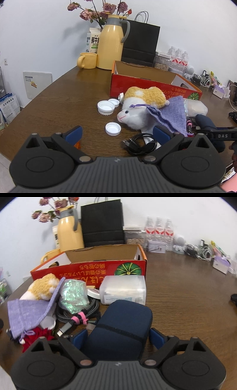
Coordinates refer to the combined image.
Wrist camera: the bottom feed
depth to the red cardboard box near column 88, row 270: 23.1 centimeters
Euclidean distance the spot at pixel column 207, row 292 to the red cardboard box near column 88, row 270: 32.1 centimeters
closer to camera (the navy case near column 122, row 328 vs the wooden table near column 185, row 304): the navy case
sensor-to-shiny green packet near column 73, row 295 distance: 17.3 centimeters
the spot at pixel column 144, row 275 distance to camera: 23.0 centimeters
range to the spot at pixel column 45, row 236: 64.8 centimeters
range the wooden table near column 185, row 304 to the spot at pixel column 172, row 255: 45.7 centimeters
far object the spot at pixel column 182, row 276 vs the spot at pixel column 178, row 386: the spot at pixel column 182, row 276
